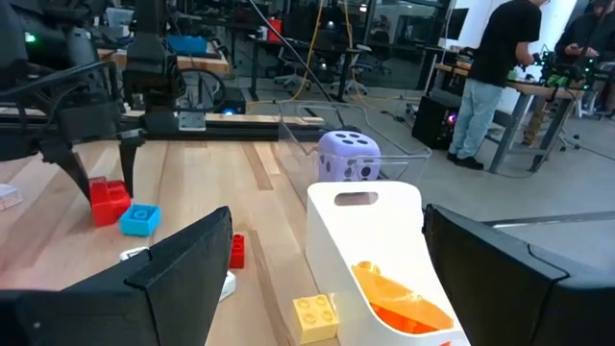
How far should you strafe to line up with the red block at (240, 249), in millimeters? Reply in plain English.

Relative to the jaws, the side-to-side position of the red block at (240, 249) is 79 mm left.

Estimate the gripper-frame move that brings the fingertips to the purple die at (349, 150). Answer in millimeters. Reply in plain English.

The fingertips will meet the purple die at (349, 150) after a gripper-frame move of 52 mm right, 75 mm down and 347 mm forward.

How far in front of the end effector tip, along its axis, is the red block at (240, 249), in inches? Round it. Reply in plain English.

Moving straight along its axis, the tool tip reaches the level of the red block at (240, 249) after 7 in.

